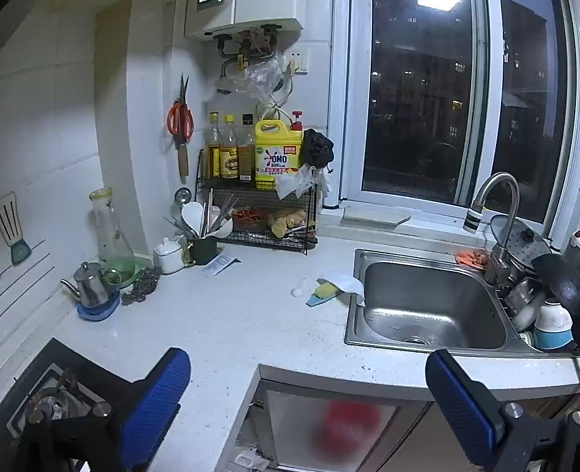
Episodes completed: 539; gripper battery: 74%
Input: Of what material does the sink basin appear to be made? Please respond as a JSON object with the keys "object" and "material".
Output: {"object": "sink basin", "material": "stainless steel"}
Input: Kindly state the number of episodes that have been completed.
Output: 539 episodes
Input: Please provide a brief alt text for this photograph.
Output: Kitchen counter beside a window
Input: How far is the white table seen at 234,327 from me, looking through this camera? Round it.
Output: 0.55 meters
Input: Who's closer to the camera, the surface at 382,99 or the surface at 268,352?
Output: The surface at 268,352
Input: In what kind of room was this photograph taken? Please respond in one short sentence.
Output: The photograph was taken in a kitchen.
